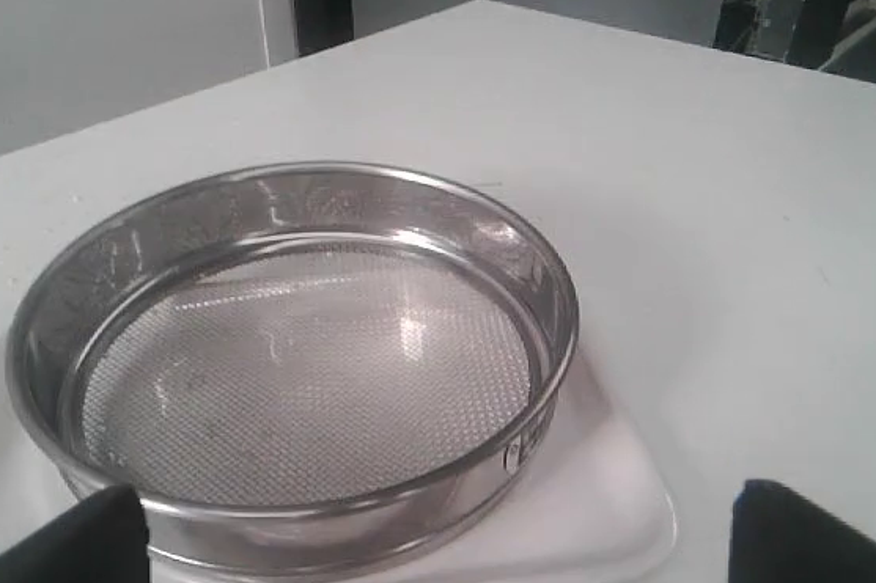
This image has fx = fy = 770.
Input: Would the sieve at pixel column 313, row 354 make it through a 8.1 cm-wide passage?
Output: No
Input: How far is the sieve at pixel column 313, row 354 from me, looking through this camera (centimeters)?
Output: 34.7 cm
